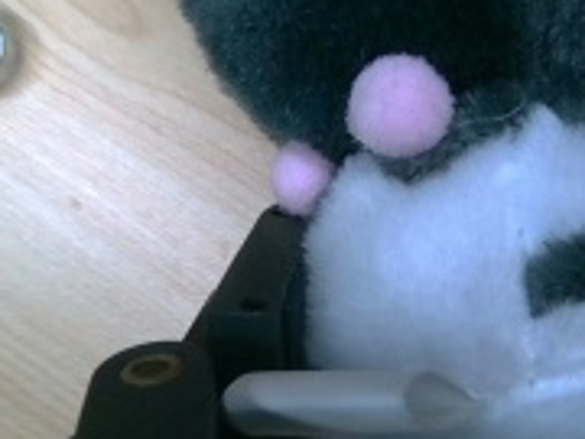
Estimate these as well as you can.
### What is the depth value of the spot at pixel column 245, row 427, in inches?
approx. 3.0 inches

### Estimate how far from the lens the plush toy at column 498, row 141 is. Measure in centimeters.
approx. 7.4 centimeters

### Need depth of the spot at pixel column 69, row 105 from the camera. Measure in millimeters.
approx. 166 millimeters

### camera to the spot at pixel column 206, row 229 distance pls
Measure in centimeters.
approx. 16.0 centimeters

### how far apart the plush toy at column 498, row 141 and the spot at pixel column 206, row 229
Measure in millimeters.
approx. 95 millimeters

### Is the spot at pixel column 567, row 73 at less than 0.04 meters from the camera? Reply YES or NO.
NO

